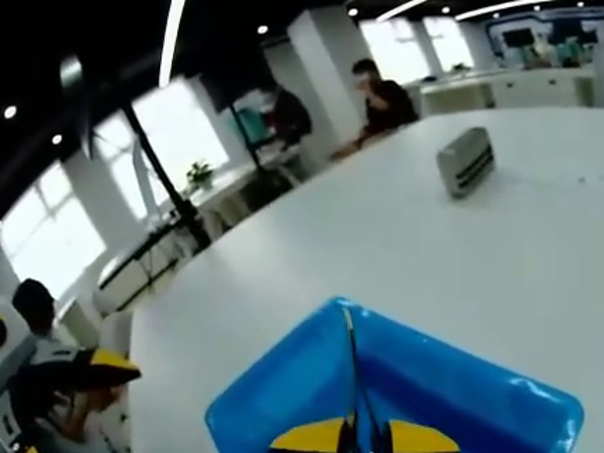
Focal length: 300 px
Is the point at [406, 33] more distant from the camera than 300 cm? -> Yes
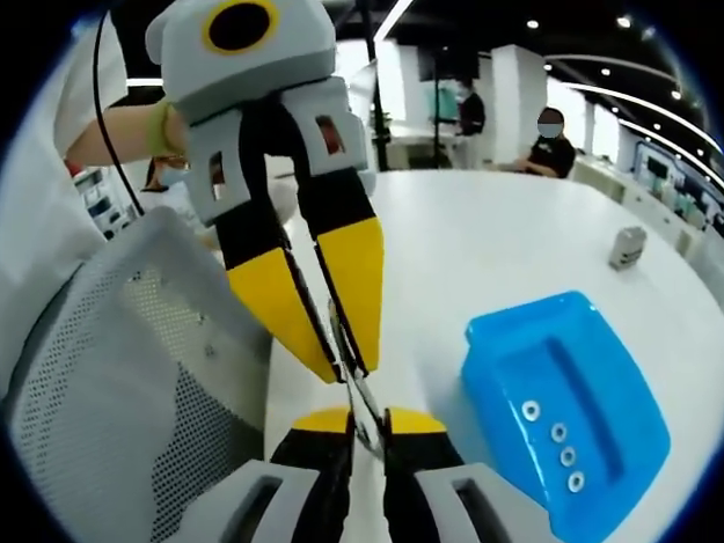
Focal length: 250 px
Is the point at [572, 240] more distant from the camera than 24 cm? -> Yes
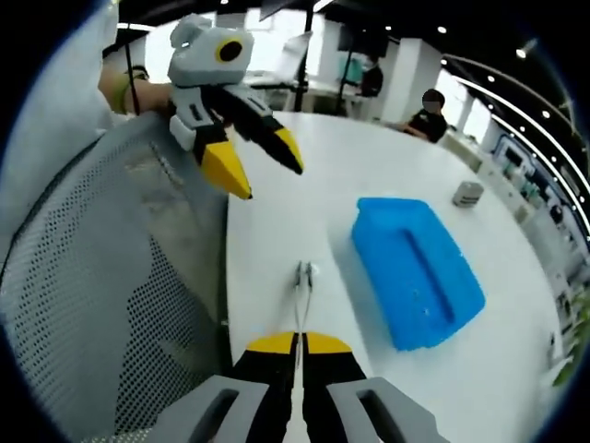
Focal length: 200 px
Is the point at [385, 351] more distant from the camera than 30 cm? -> No
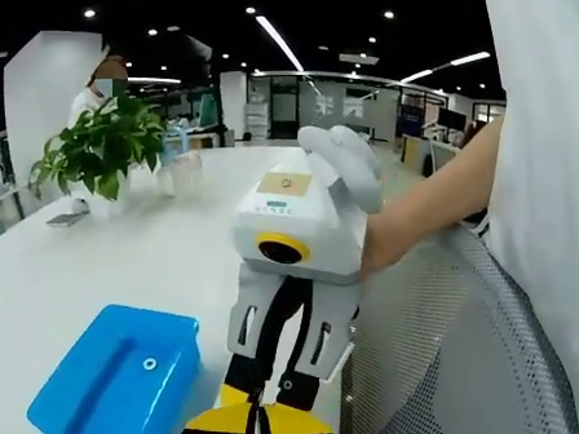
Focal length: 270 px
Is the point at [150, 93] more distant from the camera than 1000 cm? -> No
